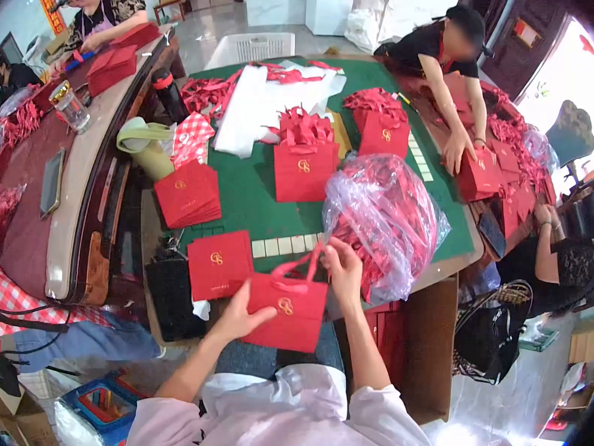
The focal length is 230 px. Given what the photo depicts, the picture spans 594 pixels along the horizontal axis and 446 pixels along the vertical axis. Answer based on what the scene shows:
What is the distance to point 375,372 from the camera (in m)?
0.356

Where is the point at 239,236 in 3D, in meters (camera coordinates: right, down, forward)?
(-0.134, 0.031, 0.527)

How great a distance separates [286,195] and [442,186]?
1.563 feet

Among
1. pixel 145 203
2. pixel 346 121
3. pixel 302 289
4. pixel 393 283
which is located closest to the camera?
pixel 302 289

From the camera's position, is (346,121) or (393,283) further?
(346,121)

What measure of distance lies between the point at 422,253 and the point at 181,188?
58.2cm

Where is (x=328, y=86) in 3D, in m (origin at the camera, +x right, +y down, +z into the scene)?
(0.117, -0.478, 0.709)

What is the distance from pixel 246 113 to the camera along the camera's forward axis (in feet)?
2.102

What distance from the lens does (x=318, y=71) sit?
73.2cm

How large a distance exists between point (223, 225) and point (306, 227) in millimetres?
203

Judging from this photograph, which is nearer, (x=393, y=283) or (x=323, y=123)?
(x=393, y=283)

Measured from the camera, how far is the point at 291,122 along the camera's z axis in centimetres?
58.0

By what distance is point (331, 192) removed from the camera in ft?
1.612

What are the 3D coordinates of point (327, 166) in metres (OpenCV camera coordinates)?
(0.074, -0.137, 0.547)

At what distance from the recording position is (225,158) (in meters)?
0.597

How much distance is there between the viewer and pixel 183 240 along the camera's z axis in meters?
0.512

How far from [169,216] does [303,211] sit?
1.069 ft

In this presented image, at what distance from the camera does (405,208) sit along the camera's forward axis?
1.596ft

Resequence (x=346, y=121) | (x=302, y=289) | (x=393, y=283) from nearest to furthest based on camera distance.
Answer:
(x=302, y=289), (x=393, y=283), (x=346, y=121)

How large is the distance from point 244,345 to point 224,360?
0.072 meters

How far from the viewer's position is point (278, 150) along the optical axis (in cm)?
53.8

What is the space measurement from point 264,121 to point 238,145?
11.2 cm
